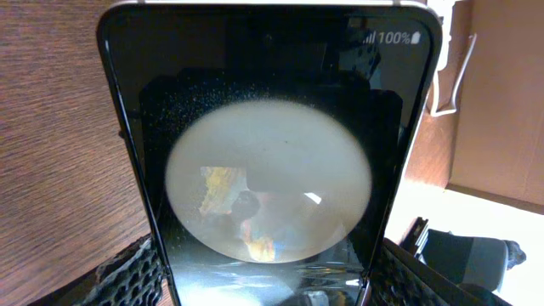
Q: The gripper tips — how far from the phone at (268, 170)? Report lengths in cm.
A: 3.6 cm
